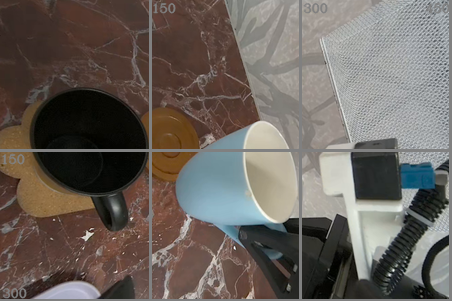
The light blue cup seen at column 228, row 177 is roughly 74 mm across.
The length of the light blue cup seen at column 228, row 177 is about 116 mm.
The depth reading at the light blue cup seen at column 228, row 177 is 178 mm.
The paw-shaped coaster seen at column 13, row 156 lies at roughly 233 mm from the camera.
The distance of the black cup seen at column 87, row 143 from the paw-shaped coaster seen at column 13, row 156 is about 65 mm.
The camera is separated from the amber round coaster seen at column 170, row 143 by 363 mm.
